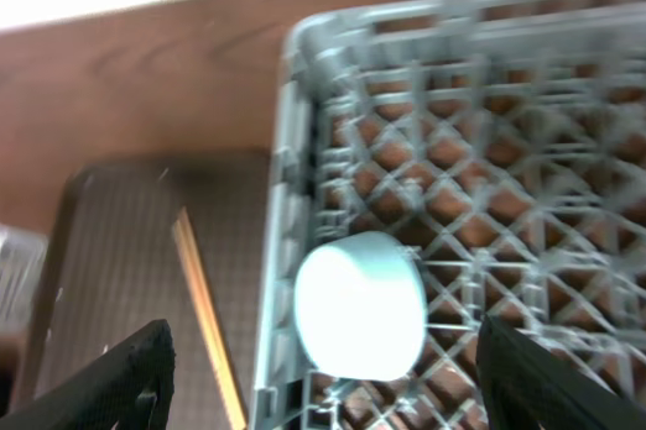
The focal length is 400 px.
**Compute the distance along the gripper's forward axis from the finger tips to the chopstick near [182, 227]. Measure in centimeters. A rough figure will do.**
34 centimeters

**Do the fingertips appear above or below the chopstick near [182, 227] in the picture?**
below

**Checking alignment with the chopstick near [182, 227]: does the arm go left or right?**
left

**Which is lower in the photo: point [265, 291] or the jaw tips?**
the jaw tips

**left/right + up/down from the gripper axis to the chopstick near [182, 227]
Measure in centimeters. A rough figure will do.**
left by 17 centimeters, down by 14 centimeters

